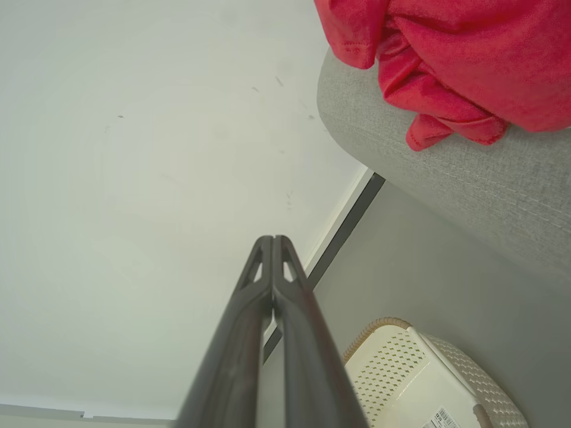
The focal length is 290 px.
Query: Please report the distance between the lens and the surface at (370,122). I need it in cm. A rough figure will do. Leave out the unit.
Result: 29
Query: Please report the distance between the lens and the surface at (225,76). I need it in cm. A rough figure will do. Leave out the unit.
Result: 54
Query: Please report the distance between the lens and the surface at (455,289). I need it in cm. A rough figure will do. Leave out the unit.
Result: 48
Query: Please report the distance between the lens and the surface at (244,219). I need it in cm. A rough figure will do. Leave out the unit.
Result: 68
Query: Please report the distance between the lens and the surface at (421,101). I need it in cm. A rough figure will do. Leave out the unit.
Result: 16
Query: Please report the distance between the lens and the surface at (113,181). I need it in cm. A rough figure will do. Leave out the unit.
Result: 58
